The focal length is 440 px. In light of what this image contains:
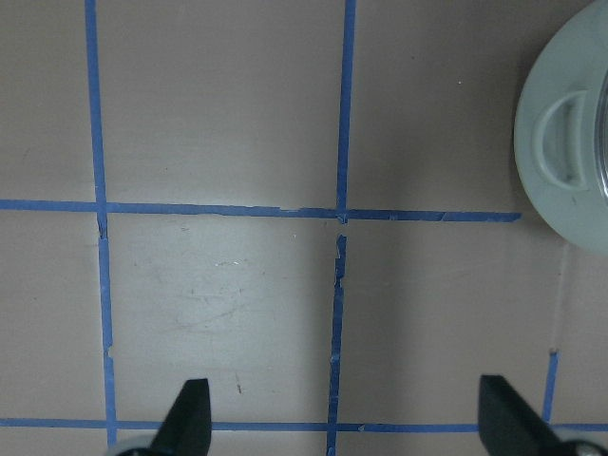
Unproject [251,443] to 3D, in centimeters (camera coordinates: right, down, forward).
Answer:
(-6.1, 23.5, 48.4)

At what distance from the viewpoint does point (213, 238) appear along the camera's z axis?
442mm

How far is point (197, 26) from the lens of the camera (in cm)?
40.6

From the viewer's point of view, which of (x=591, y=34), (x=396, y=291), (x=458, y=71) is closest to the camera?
(x=591, y=34)

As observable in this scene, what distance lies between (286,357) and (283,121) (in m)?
0.244

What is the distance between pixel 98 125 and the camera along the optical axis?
420 mm

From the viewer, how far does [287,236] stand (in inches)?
17.46

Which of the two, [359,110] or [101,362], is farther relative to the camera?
[101,362]

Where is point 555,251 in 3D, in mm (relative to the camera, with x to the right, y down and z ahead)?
(258, 22, 456)

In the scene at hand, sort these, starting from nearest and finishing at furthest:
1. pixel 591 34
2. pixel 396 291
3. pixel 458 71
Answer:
pixel 591 34, pixel 458 71, pixel 396 291

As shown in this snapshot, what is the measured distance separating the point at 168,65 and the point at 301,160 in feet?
0.499

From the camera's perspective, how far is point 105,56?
0.408 meters

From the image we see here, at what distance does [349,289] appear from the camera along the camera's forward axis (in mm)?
456

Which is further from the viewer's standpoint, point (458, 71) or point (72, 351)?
point (72, 351)

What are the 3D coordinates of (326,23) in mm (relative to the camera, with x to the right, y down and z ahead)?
(18, -192, 409)

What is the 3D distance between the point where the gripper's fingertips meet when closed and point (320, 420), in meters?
0.356

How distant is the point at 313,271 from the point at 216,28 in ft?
0.818

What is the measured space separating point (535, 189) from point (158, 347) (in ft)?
1.328

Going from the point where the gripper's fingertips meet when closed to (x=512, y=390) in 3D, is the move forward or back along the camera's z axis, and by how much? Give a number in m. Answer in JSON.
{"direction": "back", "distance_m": 0.029}

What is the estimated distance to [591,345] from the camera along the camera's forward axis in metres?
0.477

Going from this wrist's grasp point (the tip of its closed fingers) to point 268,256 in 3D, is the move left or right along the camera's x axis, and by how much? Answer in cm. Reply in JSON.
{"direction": "left", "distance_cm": 5.1}

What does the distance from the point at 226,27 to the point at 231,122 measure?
0.085 meters

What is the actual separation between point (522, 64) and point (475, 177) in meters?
0.115

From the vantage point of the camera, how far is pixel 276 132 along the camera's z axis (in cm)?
42.6

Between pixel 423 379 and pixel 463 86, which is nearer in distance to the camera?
pixel 463 86

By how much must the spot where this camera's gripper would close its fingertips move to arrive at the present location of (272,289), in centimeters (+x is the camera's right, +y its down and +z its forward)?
(-4.8, 0.4, 29.3)

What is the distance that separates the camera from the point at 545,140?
38.5 cm
